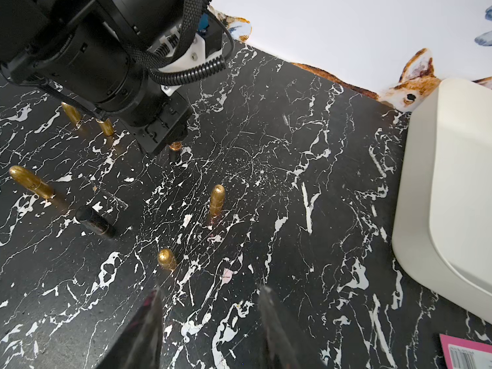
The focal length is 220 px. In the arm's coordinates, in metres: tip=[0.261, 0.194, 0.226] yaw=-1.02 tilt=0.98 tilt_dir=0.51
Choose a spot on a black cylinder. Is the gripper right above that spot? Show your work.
Black cylinder: at (94, 222)
Going straight down, the gripper lands at: (204, 305)
Offset right in the image ≈ -0.131 m
Offset up in the image ≈ 0.077 m
Image right, in the arm's axes = (cos(yaw), sin(yaw)) = (cos(-1.02), sin(-1.02)) = (0.523, -0.852)
Image up, in the arm's axes = (-sin(yaw), cos(yaw)) = (0.852, 0.523)
Move = offset right * image right + offset up * image up = -0.131 * (0.523, -0.852) + 0.077 * (0.852, 0.523) = (-0.003, 0.152) m
New position = tip + move = (0.261, 0.194) + (-0.003, 0.152) = (0.258, 0.346) m
Length of the move = sqrt((-0.003)^2 + 0.152^2) = 0.152 m
Lined up (within 0.02 m)? 0.152 >= 0.02, so no
